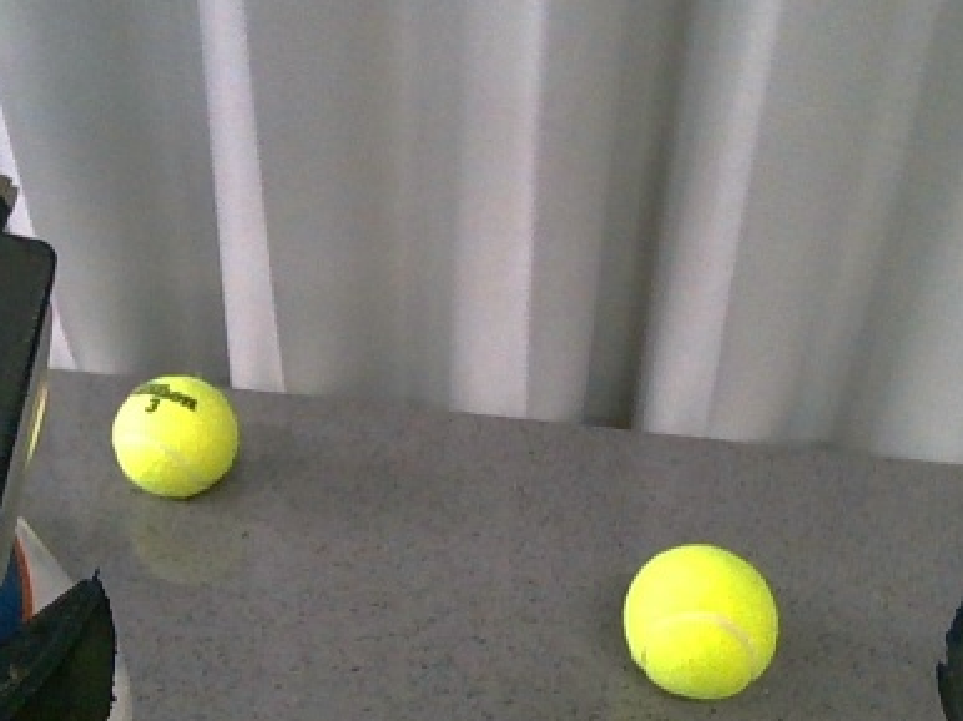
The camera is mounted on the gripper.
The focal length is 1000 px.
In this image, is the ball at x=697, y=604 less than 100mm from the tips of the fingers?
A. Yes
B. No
B
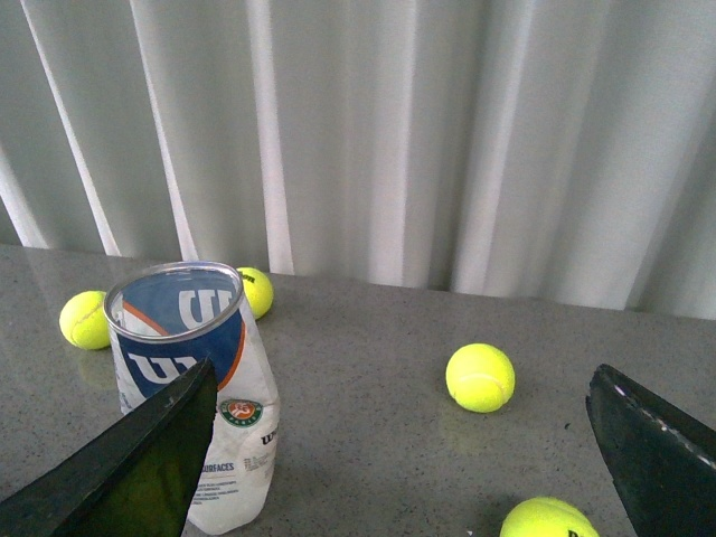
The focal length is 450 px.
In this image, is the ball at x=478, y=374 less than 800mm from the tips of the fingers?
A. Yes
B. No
A
